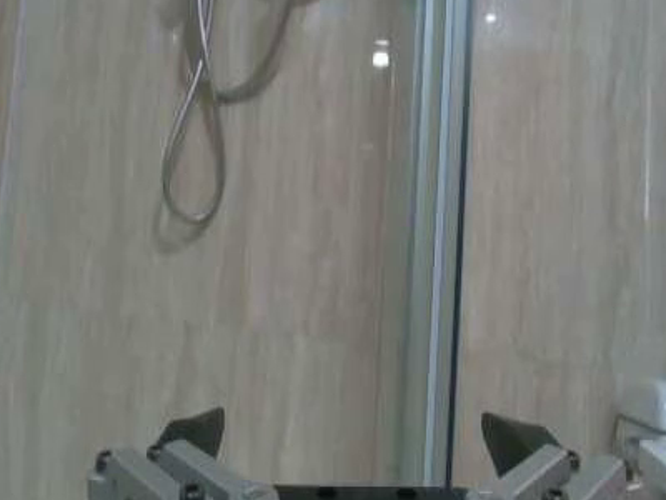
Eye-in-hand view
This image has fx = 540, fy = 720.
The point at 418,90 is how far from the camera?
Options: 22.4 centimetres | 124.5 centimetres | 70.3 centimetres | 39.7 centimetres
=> 70.3 centimetres
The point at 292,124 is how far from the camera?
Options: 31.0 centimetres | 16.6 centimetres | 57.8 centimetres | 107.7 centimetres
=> 107.7 centimetres
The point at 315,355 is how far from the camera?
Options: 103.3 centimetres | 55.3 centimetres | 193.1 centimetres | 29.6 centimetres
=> 103.3 centimetres
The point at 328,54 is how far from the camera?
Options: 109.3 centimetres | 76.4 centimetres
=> 109.3 centimetres
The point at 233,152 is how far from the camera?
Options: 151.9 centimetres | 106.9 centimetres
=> 106.9 centimetres
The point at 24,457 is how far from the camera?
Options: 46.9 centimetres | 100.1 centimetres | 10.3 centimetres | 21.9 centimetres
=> 100.1 centimetres
